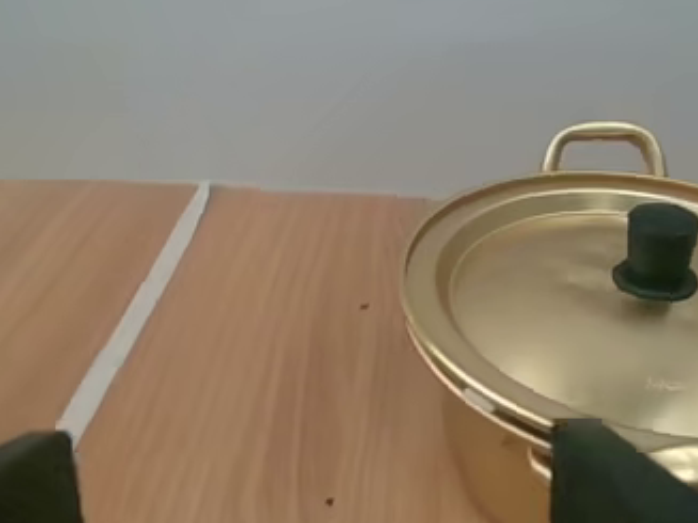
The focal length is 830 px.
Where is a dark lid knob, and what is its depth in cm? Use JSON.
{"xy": [664, 229], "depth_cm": 26.5}
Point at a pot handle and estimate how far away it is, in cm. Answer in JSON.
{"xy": [594, 131], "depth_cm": 35.9}
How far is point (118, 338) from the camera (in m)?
0.371
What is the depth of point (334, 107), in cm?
46.7
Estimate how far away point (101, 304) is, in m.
0.394
